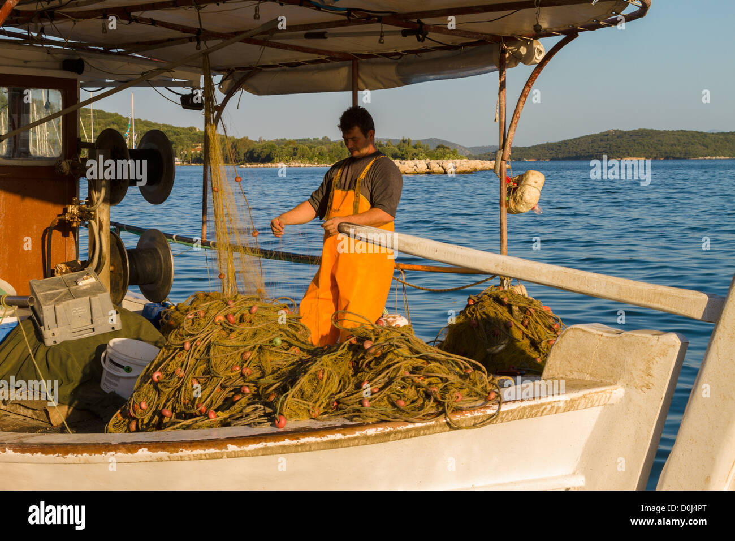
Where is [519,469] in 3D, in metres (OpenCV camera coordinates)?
(0.76, 0.99, 3.51)

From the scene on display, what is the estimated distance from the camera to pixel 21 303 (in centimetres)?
417

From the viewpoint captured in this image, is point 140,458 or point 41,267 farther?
point 41,267

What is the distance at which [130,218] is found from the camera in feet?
99.3

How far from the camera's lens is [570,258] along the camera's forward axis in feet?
55.4

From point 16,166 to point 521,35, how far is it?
441 centimetres

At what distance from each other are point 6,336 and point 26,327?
0.44 meters

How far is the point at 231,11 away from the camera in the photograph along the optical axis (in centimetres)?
521

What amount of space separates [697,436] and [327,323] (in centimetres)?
231

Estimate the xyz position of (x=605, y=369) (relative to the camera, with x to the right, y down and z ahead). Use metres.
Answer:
(1.17, 0.49, 3.46)

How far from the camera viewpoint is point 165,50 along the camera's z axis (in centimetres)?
678

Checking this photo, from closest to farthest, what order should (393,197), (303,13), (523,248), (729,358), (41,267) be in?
(729,358)
(393,197)
(303,13)
(41,267)
(523,248)

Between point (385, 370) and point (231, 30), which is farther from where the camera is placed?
point (231, 30)

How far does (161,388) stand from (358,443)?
1.10 meters

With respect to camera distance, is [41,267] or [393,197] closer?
[393,197]

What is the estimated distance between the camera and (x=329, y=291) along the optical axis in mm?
4594

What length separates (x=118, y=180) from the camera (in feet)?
19.2

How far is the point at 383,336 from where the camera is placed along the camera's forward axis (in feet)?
11.4

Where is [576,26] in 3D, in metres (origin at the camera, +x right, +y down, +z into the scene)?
(1.64, -1.90, 5.49)

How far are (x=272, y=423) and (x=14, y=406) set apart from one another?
2314 mm

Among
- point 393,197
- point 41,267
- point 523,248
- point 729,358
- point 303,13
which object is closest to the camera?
point 729,358

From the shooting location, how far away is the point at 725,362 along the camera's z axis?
3.07 meters

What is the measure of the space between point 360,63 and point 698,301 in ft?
15.1
